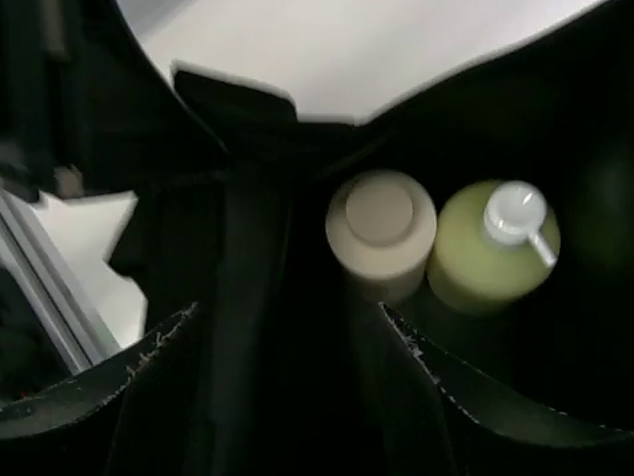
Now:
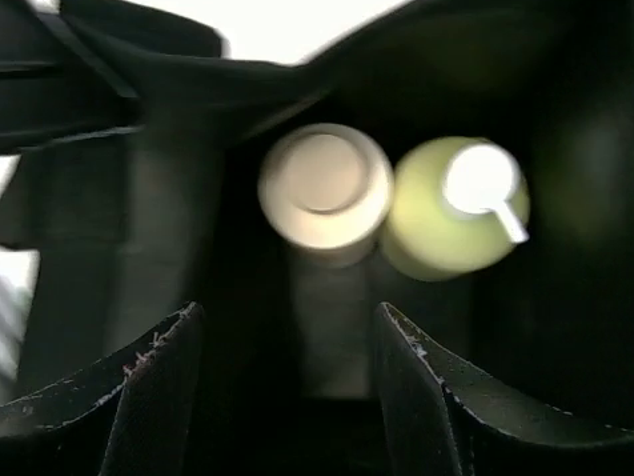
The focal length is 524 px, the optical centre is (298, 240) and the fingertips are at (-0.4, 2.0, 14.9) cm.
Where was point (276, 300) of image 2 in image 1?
[334, 331]
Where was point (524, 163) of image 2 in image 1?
[552, 200]
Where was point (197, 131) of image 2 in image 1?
[276, 175]
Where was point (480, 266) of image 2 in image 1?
[519, 293]
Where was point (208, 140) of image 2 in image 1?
[285, 183]
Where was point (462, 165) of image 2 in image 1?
[499, 201]
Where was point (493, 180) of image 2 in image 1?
[526, 211]
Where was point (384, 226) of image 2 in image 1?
[431, 257]
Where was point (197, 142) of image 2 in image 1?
[276, 184]
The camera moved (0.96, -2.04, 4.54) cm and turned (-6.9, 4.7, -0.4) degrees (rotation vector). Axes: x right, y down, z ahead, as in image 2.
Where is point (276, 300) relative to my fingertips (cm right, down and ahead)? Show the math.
Same point in image 1: (334, 331)
Lens distortion: small
Without the rotation = (334, 331) rotated by (6.9, -4.7, 0.4) degrees = (290, 267)
Disparity in y = 267 - 300 = -33 px
Pixels from centre = 267 - 240 = 27 px
Depth = (focal length × move down - pixels from centre × move ahead) / disparity = (524 × (-2.04) - 27 × 4.54) / (-33) = (-1068.96 - 122.58) / (-33) = -1191.54 / (-33) = 36.1 cm
Right of the camera = (x - centre x) × depth / focal length = (276 - 298) × 36.1 / 524 = -1.5 cm
Down from the camera = (y - centre y) × depth / focal length = (300 - 240) × 36.1 / 524 = 4.1 cm
From the fingertips = (right, down, depth) - fingertips = (-1.5, 4.1, 36.1) - (-0.4, 2.0, 14.9) = (-1.1, 2.1, 21.2) cm
Between the fingers? no
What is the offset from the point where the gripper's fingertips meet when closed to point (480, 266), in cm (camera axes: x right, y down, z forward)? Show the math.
Same point in image 1: (519, 293)
Lens distortion: small
Without the rotation = (519, 293) rotated by (6.9, -4.7, 0.4) degrees = (469, 230)
Disparity in y = 230 - 266 = -36 px
Pixels from centre = 230 - 240 = -10 px
Depth = (focal length × move down - pixels from centre × move ahead) / disparity = (524 × (-2.04) - (-10) × 4.54) / (-36) = (-1068.96 - (-45.4)) / (-36) = -1023.56 / (-36) = 28.4 cm
Right of the camera = (x - centre x) × depth / focal length = (480 - 298) × 28.4 / 524 = 9.9 cm
Down from the camera = (y - centre y) × depth / focal length = (266 - 240) × 28.4 / 524 = 1.4 cm
From the fingertips = (right, down, depth) - fingertips = (9.9, 1.4, 28.4) - (-0.4, 2.0, 14.9) = (10.3, -0.6, 13.5) cm
Between the fingers? no
